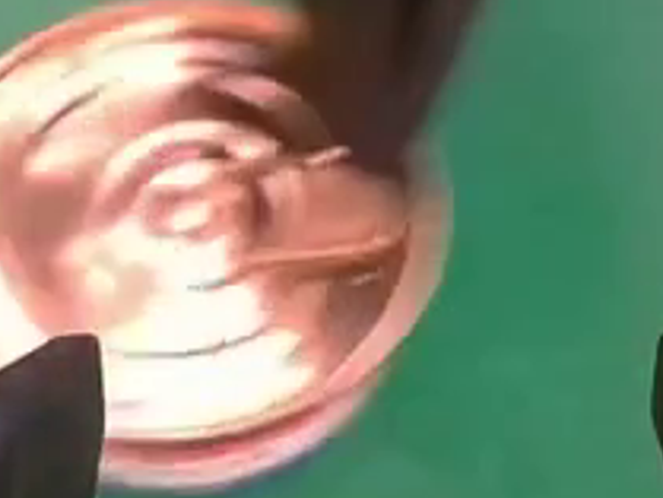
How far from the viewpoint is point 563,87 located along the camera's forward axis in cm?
25.2

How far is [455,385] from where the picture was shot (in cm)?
21.1

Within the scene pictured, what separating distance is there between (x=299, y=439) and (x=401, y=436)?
23 mm

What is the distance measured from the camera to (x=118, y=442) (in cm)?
17.7

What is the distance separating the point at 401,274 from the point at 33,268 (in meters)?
0.07

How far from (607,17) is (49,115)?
0.491 ft

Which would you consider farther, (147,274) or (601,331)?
(601,331)

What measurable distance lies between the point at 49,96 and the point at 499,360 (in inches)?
4.09

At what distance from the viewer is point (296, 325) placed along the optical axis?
0.604ft

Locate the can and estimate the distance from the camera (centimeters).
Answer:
[179,229], 18.7 centimeters

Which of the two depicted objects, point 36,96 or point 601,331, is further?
point 601,331

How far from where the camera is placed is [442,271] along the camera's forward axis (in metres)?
0.22

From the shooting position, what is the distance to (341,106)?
7.37 inches

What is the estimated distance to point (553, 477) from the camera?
7.98 inches

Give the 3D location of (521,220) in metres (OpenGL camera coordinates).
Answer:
(0.042, 0.007, -0.232)

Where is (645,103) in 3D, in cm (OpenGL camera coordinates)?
(7.6, 3.6, -25.1)

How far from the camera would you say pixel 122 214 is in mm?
187
